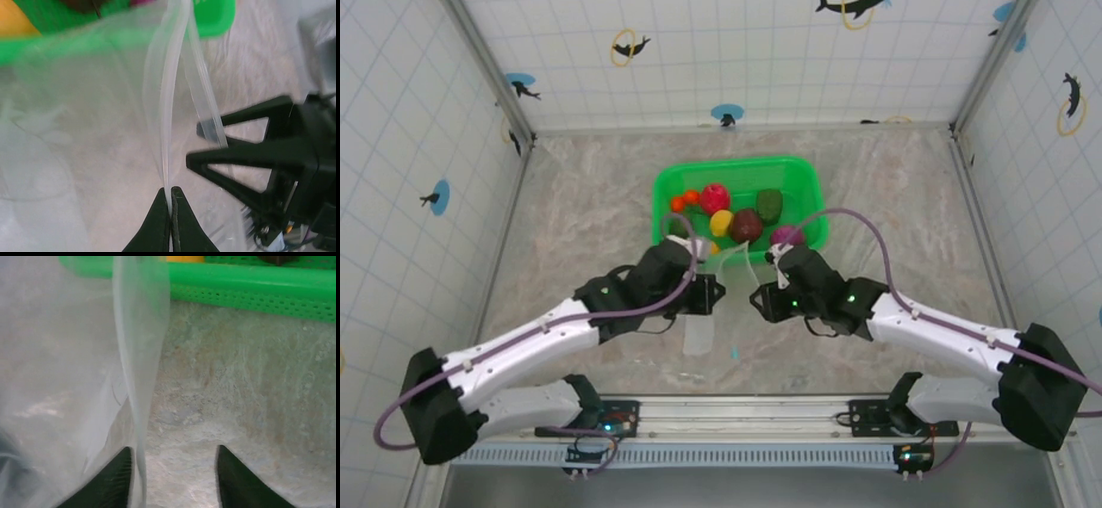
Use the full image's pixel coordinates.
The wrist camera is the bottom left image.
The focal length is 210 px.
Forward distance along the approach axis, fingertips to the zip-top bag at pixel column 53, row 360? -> 229 mm.
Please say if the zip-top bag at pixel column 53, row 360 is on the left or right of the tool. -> Left.
